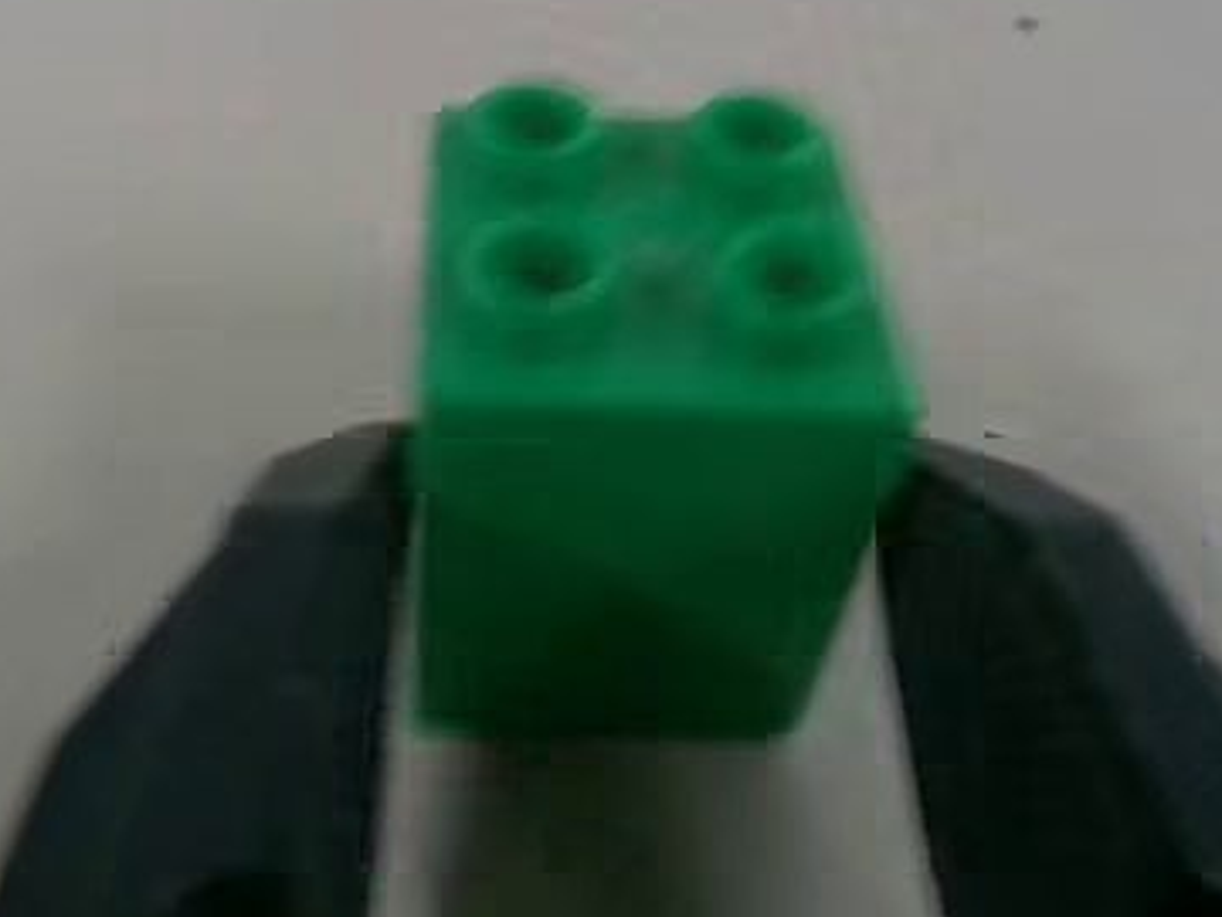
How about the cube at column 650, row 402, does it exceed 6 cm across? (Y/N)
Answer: N
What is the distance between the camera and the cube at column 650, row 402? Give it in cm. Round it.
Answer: Roughly 8 cm
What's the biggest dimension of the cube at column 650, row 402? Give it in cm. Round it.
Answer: Roughly 5 cm
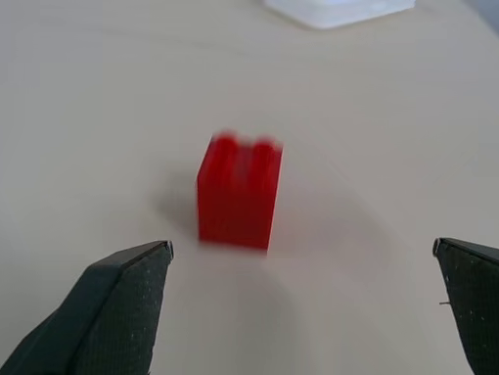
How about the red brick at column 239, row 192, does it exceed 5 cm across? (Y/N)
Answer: N
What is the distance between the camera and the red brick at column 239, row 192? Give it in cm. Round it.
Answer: Roughly 15 cm
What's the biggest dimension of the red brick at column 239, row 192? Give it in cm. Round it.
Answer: Roughly 4 cm
